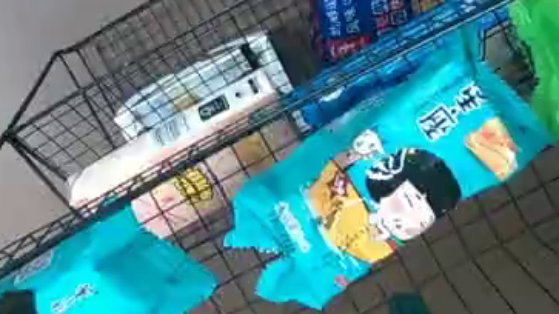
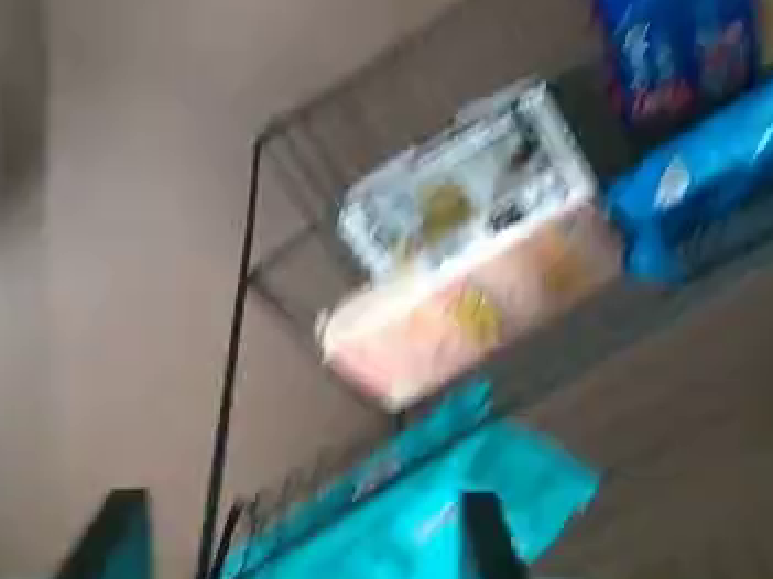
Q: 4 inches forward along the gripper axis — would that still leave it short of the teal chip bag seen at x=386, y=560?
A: no
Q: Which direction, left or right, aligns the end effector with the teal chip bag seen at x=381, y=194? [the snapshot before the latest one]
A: right
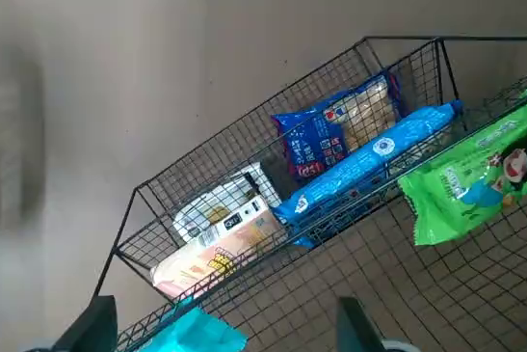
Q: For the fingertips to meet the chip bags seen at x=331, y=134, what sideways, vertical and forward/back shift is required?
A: right 5.0 inches, then up 2.4 inches, then forward 15.7 inches
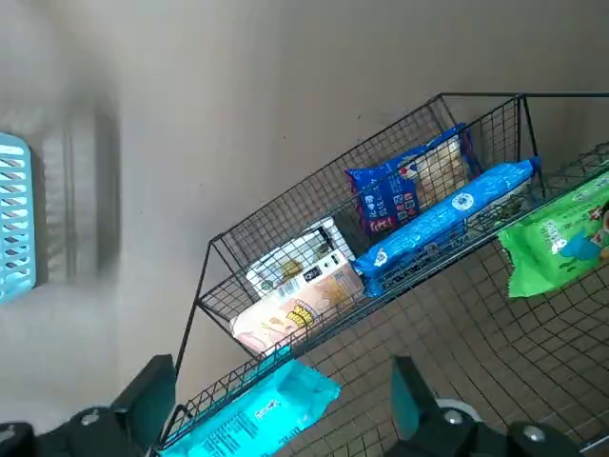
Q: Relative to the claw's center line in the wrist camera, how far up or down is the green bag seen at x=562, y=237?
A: up 1.7 inches
